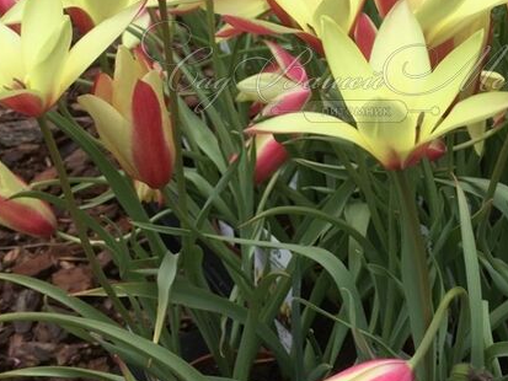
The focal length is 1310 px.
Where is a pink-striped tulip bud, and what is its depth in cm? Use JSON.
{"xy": [134, 119], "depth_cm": 48.7}
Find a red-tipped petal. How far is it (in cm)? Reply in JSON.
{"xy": [150, 138], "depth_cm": 49.0}
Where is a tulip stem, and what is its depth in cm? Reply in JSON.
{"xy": [172, 100], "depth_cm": 51.2}
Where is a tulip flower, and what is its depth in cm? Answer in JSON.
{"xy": [396, 91], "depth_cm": 41.6}
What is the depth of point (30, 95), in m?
0.436
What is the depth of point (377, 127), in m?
0.412
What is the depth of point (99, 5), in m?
0.500
